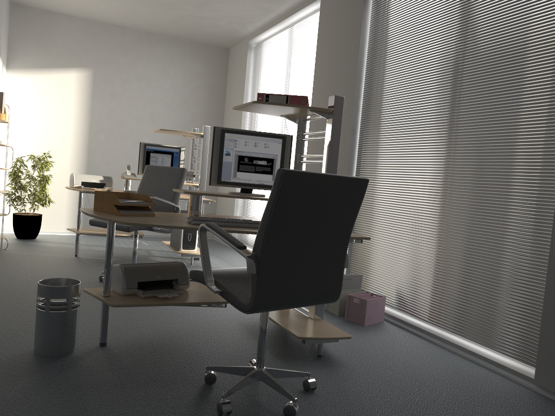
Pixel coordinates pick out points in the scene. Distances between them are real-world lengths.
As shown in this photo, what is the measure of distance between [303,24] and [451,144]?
2.84 metres

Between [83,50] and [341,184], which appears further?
[83,50]

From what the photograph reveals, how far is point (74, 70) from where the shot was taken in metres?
6.58

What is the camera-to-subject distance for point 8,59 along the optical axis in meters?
6.24

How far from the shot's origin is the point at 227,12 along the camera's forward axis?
5.83 metres

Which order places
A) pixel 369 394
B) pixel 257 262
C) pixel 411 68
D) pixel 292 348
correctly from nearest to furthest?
pixel 257 262
pixel 369 394
pixel 292 348
pixel 411 68

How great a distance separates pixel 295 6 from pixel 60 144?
3.66m

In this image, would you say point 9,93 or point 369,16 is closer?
point 369,16

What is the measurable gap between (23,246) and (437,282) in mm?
4580

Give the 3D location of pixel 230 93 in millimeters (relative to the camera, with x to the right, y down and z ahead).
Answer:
(-715, -1749, 7334)

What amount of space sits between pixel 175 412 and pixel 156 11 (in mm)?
5344

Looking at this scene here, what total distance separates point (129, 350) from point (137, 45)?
5413 mm

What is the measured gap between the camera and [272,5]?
215 inches

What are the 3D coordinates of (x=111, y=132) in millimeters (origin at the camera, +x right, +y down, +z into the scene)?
(-2361, -1070, 6854)

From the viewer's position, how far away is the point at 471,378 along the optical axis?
268cm

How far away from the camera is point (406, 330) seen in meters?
3.49

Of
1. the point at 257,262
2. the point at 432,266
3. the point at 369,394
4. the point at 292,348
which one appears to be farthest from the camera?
the point at 432,266

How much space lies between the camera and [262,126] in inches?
249

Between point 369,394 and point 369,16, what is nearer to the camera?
point 369,394

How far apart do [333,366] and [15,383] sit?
5.14 ft

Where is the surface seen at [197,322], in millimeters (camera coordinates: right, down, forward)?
(-546, 774, 3260)

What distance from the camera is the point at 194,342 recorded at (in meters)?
2.86

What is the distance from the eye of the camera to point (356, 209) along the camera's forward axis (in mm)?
2111
